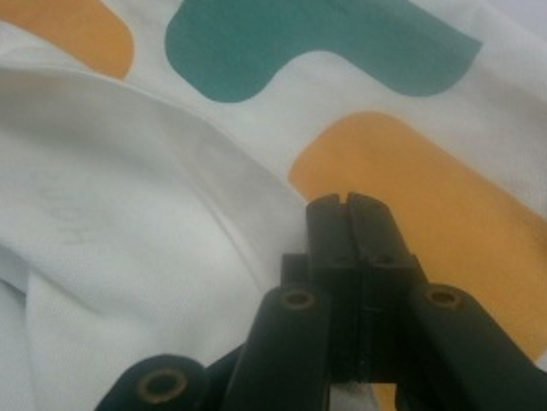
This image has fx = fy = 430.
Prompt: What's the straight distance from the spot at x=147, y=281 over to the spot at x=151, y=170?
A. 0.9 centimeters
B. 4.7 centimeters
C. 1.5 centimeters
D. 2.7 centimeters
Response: B

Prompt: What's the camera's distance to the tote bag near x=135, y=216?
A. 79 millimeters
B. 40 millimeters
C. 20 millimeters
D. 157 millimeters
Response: D

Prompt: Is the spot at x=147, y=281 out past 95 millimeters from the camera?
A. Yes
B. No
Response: A

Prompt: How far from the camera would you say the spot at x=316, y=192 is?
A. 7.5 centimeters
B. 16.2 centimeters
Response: B

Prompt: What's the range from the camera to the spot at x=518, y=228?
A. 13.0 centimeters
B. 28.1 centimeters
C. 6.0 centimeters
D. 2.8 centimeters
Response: A

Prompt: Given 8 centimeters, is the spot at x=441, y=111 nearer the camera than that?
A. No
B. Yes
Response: A

